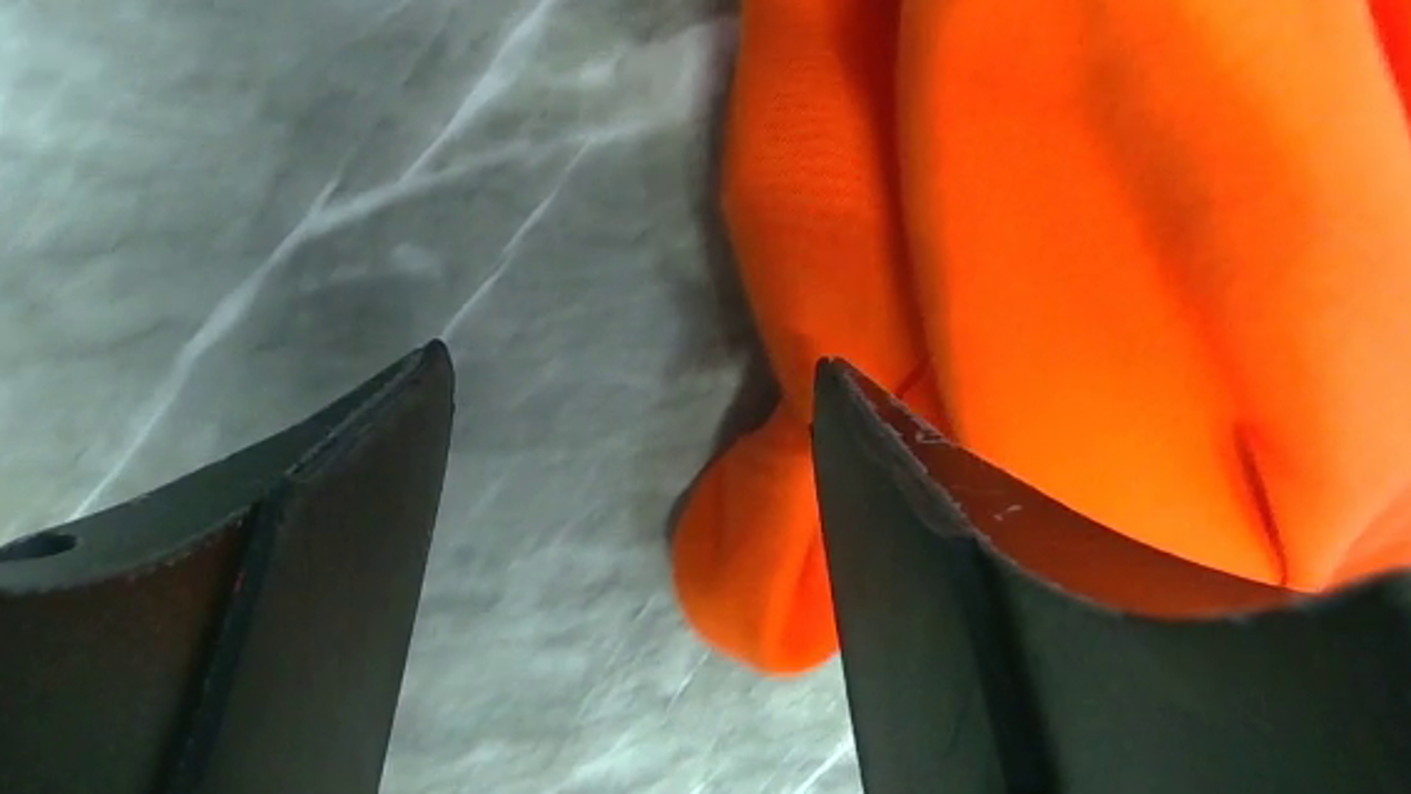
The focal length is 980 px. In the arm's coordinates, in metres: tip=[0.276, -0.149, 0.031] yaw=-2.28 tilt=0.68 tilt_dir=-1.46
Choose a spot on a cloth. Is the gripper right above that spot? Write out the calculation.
Cloth: pixel (1101, 115)
Spot straight below the gripper: (574, 319)
Offset right in the image: about 0.047 m
Offset up in the image: about 0.045 m
Image right, in the arm's axes = (cos(yaw), sin(yaw)) = (cos(-2.28), sin(-2.28)) = (-0.651, -0.759)
Image up, in the arm's axes = (-sin(yaw), cos(yaw)) = (0.759, -0.651)
Move = offset right * image right + offset up * image up = 0.047 * (-0.651, -0.759) + 0.045 * (0.759, -0.651) = (0.004, -0.065) m
Goal = tip + move = (0.276, -0.149) + (0.004, -0.065) = (0.280, -0.214) m
Length of the move = sqrt(0.004^2 + (-0.065)^2) = 0.065 m
Lined up (within 0.02 m)? 0.065 >= 0.02, so no
